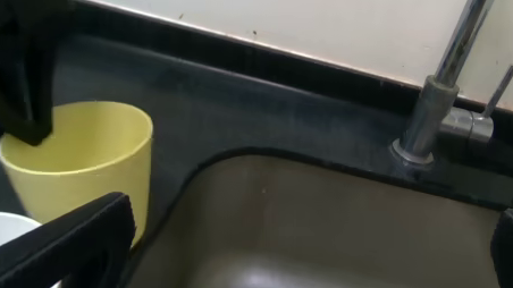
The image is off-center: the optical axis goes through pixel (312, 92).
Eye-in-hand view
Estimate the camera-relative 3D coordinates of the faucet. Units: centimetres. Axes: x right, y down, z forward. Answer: [12.8, 2.6, 38.5]
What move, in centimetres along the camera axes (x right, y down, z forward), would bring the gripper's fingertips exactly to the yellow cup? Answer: [-13.4, 1.7, 9.9]
